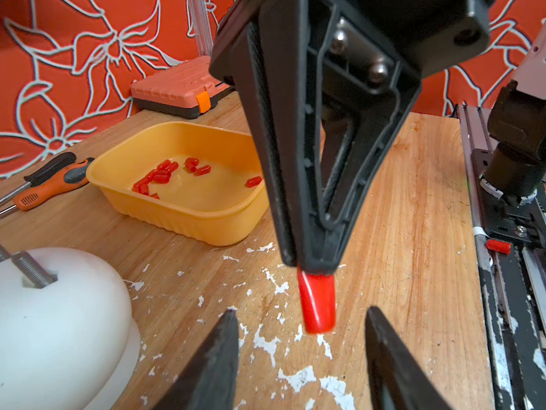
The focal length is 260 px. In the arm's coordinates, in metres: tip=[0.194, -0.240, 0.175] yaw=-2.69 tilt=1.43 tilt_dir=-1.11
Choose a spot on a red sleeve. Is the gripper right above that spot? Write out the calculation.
Red sleeve: at (318, 301)
Going straight down, the gripper lands at: (298, 320)
Offset right in the image ≈ 0.007 m
Offset up in the image ≈ -0.002 m
Image right, in the arm's axes = (cos(yaw), sin(yaw)) = (cos(-2.69), sin(-2.69)) = (-0.900, -0.436)
Image up, in the arm's axes = (-sin(yaw), cos(yaw)) = (0.436, -0.900)
Move = offset right × image right + offset up × image up = 0.007 × (-0.900, -0.436) + (-0.002) × (0.436, -0.900) = (-0.007, -0.001) m
New position = tip + move = (0.194, -0.240) + (-0.007, -0.001) = (0.187, -0.241) m
Length of the move = √((-0.007)² + (-0.001)²) = 0.007 m
Lined up (within 0.02 m)? 0.007 < 0.02, so yes
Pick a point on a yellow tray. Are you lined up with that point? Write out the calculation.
Yellow tray: at (179, 221)
Going straight down, the gripper lands at: (298, 320)
Offset right in the image ≈ -0.146 m
Offset up in the image ≈ 0.174 m
Image right, in the arm's axes = (cos(yaw), sin(yaw)) = (cos(-2.69), sin(-2.69)) = (-0.900, -0.436)
Image up, in the arm's axes = (-sin(yaw), cos(yaw)) = (0.436, -0.900)
Move = offset right × image right + offset up × image up = -0.146 × (-0.900, -0.436) + 0.174 × (0.436, -0.900) = (0.207, -0.093) m
New position = tip + move = (0.194, -0.240) + (0.207, -0.093) = (0.401, -0.333) m
Length of the move = √(0.207² + (-0.093)²) = 0.227 m
Lined up (within 0.02 m)? 0.227 ≥ 0.02, so no
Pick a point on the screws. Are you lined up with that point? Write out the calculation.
Screws: at (28, 268)
Going straight down, the gripper lands at: (298, 320)
Offset right in the image ≈ -0.169 m
Offset up in the image ≈ 0.052 m
Image right, in the arm's axes = (cos(yaw), sin(yaw)) = (cos(-2.69), sin(-2.69)) = (-0.900, -0.436)
Image up, in the arm's axes = (-sin(yaw), cos(yaw)) = (0.436, -0.900)
Move = offset right × image right + offset up × image up = -0.169 × (-0.900, -0.436) + 0.052 × (0.436, -0.900) = (0.175, 0.027) m
New position = tip + move = (0.194, -0.240) + (0.175, 0.027) = (0.369, -0.213) m
Length of the move = √(0.175² + 0.027²) = 0.177 m
Lined up (within 0.02 m)? 0.177 ≥ 0.02, so no
